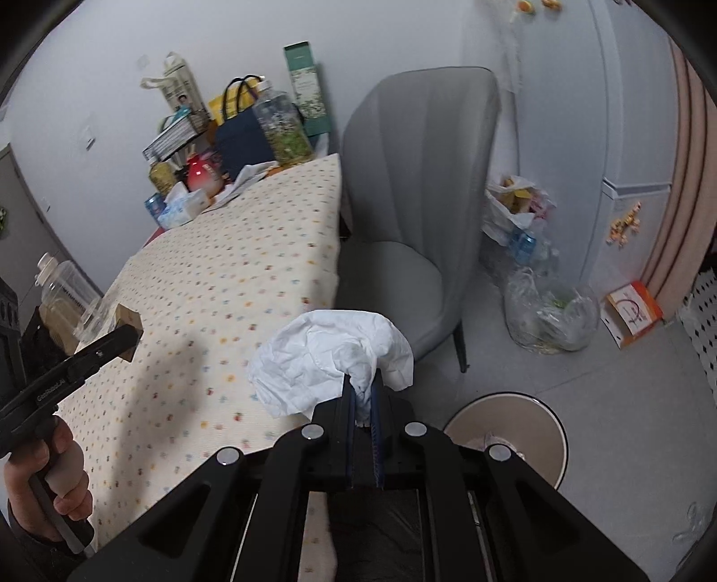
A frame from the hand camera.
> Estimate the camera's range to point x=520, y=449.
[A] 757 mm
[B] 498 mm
B
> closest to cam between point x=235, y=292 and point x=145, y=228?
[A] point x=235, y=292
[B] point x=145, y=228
A
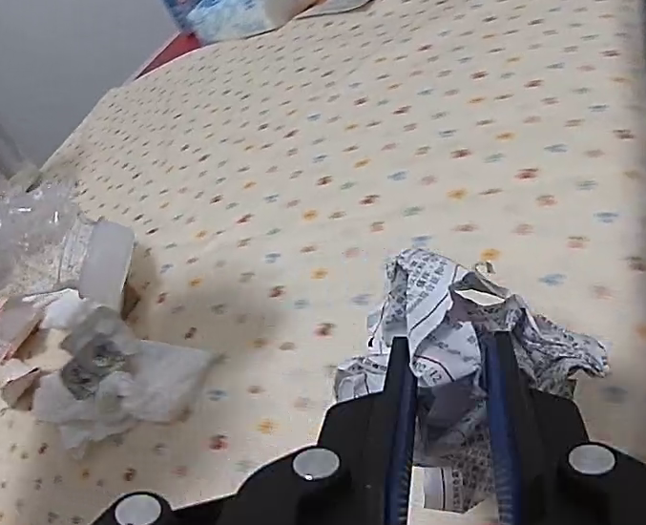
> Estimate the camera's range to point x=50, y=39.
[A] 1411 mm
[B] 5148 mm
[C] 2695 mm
A
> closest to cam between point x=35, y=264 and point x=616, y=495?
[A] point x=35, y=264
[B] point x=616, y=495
B
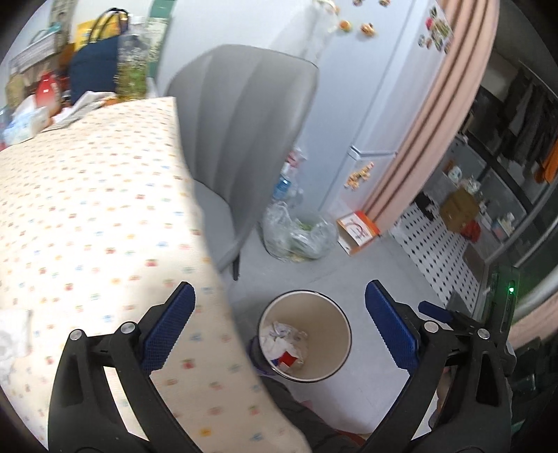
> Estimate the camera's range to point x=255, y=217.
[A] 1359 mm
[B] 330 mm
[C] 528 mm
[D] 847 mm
C
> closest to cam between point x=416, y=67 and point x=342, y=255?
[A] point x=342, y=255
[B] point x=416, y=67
B
